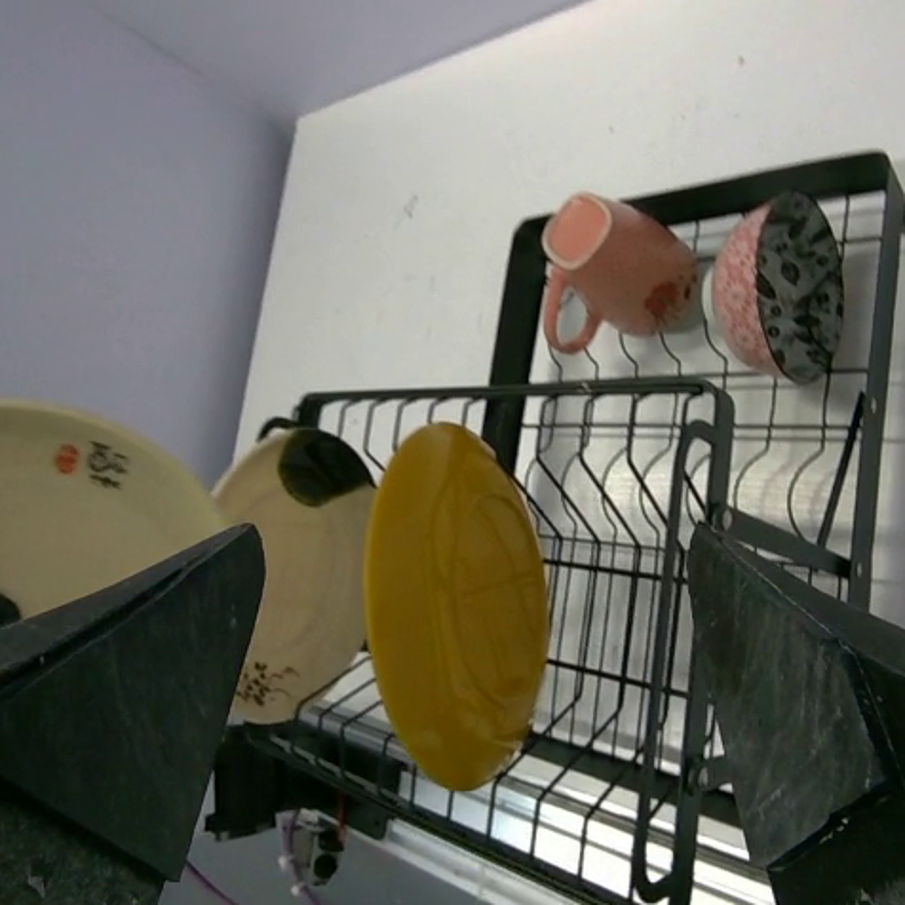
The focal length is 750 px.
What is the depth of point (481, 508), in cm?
31.2
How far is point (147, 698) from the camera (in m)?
0.10
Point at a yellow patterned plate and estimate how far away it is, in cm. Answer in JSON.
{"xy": [455, 584], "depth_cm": 28.2}
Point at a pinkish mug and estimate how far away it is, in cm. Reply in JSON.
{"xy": [632, 274], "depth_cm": 50.4}
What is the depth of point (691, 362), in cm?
55.0
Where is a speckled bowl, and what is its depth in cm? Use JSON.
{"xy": [776, 284], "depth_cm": 50.8}
